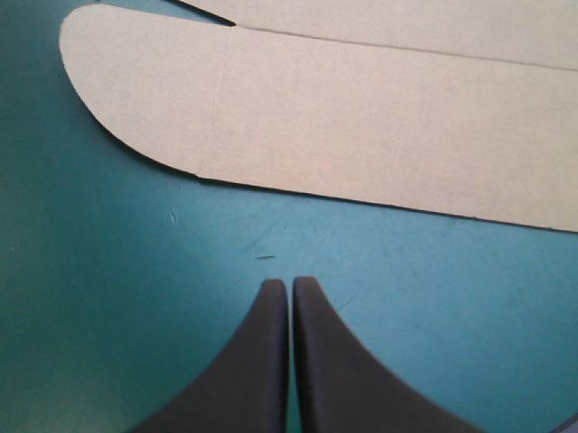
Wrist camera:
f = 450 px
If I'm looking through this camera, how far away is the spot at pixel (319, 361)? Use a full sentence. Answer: The estimated depth of the spot at pixel (319, 361) from the camera is 0.078 meters.
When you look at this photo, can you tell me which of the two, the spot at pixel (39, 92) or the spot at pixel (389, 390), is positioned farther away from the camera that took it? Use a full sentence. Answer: Between the spot at pixel (39, 92) and the spot at pixel (389, 390), the greater distance from the camera belongs to the spot at pixel (39, 92).
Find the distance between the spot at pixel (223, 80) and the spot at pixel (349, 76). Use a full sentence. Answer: distance from the spot at pixel (223, 80) to the spot at pixel (349, 76) is roughly 0.073 meters
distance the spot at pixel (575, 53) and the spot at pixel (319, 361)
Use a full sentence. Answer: Between the spot at pixel (575, 53) and the spot at pixel (319, 361), the distance is 0.281 meters.
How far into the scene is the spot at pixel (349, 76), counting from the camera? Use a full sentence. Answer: Along the camera's viewing axis, the spot at pixel (349, 76) is 0.261 meters out.
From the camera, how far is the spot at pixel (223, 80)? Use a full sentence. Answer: Looking through the camera, the spot at pixel (223, 80) is about 0.258 meters away.
